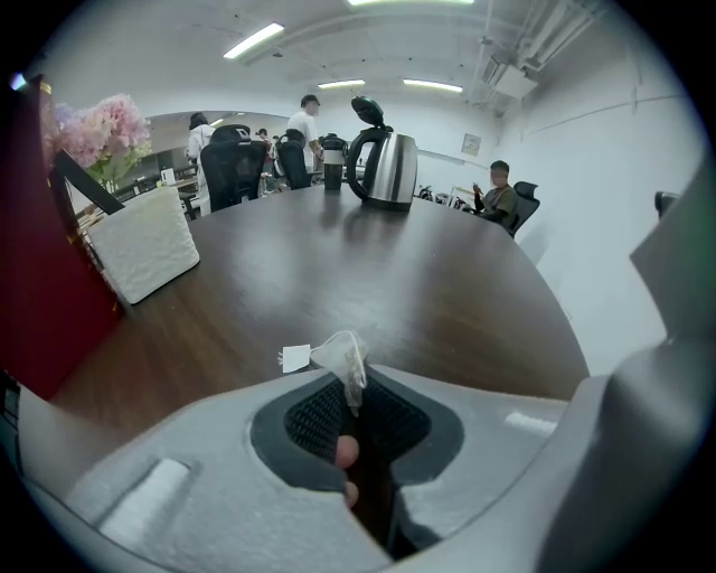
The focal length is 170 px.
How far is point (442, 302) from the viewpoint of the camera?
171 mm

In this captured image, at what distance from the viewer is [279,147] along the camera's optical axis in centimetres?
111.5

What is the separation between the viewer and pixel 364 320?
144mm

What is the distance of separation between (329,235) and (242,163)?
3.784ft

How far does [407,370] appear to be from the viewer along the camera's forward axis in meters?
0.112

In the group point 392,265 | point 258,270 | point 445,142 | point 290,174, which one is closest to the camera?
point 258,270

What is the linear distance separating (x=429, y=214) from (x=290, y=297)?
0.481 m

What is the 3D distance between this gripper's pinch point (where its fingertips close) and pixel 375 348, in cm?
1.6

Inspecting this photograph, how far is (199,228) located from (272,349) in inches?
14.09

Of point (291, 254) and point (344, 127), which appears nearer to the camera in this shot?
point (291, 254)

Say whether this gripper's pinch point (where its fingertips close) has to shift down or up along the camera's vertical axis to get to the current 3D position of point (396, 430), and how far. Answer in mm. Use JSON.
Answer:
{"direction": "down", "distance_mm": 18}

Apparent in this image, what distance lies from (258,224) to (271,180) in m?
4.740

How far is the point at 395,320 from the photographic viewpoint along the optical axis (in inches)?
5.78

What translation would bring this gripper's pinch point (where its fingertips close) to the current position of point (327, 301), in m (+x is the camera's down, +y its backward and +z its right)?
(-0.037, -0.048, -0.033)

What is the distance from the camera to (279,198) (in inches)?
18.62

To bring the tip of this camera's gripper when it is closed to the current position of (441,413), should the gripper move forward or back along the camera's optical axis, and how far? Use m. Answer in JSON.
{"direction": "back", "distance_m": 0.058}

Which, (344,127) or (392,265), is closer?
(392,265)

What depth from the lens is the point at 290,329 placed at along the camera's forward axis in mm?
129

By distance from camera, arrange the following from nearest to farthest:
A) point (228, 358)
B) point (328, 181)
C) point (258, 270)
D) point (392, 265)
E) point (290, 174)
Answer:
point (228, 358) → point (258, 270) → point (392, 265) → point (328, 181) → point (290, 174)

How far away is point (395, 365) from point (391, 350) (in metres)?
0.012

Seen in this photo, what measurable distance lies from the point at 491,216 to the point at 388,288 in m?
1.851

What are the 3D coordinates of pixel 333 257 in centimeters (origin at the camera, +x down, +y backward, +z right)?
(-3.4, -21.9, -2.6)

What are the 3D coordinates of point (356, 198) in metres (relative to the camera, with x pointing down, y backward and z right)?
(-0.281, -0.520, 0.010)

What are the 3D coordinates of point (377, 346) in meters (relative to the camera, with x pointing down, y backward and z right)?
(0.048, -0.125, 0.019)

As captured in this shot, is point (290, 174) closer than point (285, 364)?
No

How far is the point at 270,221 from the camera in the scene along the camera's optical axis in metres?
0.312

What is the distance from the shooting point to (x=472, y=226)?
0.452 metres
